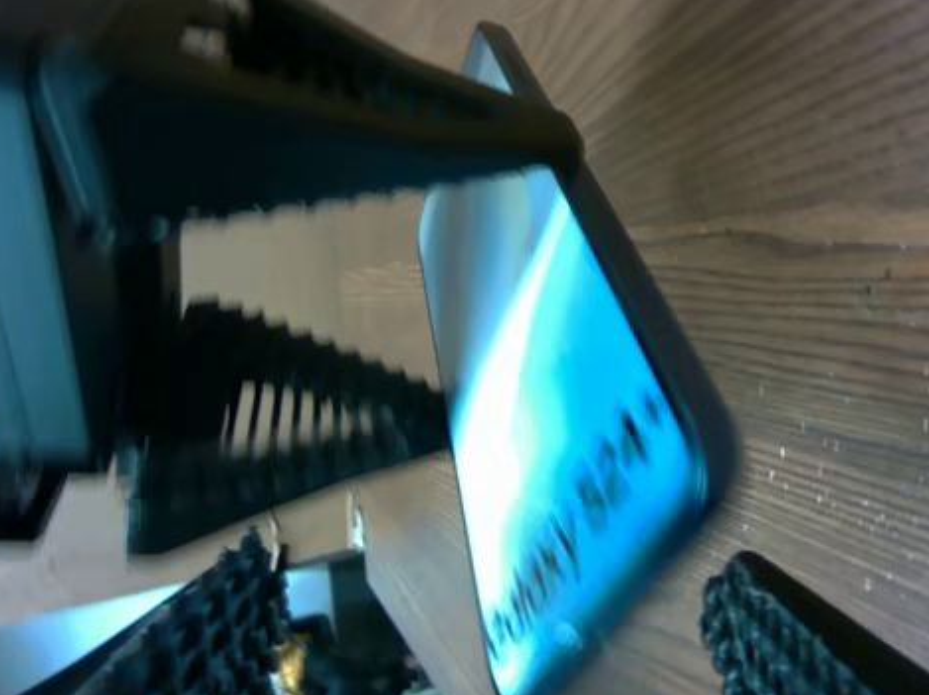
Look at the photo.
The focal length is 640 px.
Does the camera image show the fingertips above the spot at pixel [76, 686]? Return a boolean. True.
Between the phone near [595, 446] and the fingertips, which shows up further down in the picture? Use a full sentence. In the picture, the fingertips appear further down.
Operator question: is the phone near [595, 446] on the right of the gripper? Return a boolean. True
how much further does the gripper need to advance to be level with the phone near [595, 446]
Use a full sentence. Along the tool axis, the phone near [595, 446] sits beyond the tool tip by 10 mm.
